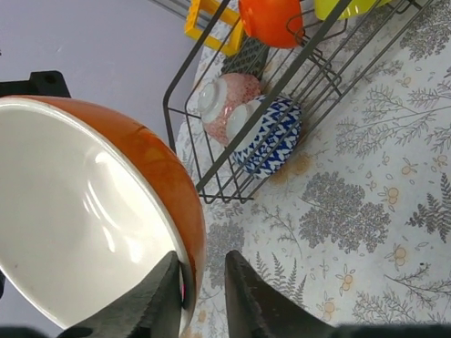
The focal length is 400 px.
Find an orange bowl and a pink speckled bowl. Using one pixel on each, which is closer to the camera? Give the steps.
Orange bowl: at (271, 5), depth ≈ 46.2 cm
Pink speckled bowl: at (232, 89), depth ≈ 56.9 cm
Comparison: 46.2 < 56.9
Closer to the camera: orange bowl
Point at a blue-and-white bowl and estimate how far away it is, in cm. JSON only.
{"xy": [278, 124], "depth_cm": 47.1}
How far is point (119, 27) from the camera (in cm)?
82.4
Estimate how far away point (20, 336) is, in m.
0.034
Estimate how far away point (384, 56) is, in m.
0.429
